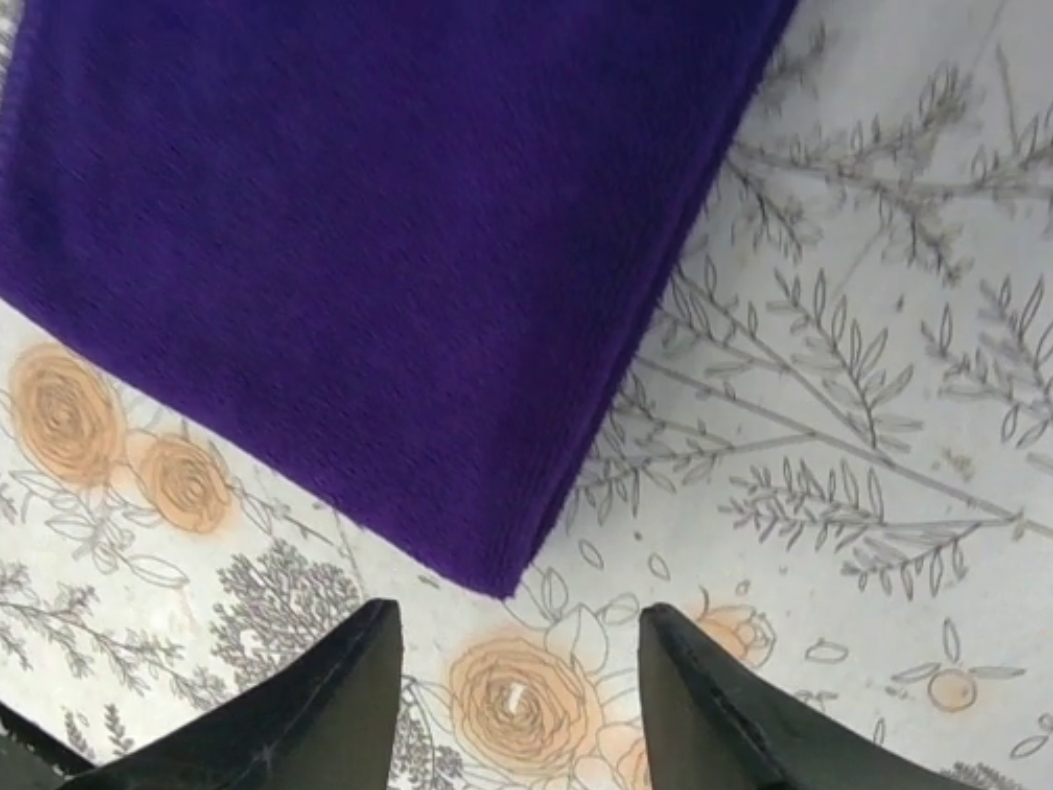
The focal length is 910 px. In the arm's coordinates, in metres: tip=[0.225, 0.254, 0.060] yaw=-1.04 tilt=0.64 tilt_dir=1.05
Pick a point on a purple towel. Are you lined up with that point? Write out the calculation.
Purple towel: at (339, 210)
Going straight down, the gripper lands at: (609, 511)
Error right in the picture ≈ -0.056 m
Error up in the picture ≈ 0.062 m
Picture right, in the arm's axes = (cos(yaw), sin(yaw)) = (cos(-1.04), sin(-1.04)) = (0.506, -0.862)
Picture up, in the arm's axes = (-sin(yaw), cos(yaw)) = (0.862, 0.506)
Move = error right · picture right + error up · picture up = -0.056 · (0.506, -0.862) + 0.062 · (0.862, 0.506) = (0.025, 0.080) m
Target = tip + move = (0.225, 0.254) + (0.025, 0.080) = (0.250, 0.334) m
Length of the move = √(0.025² + 0.080²) = 0.084 m
Lined up (within 0.02 m)? 0.084 ≥ 0.02, so no
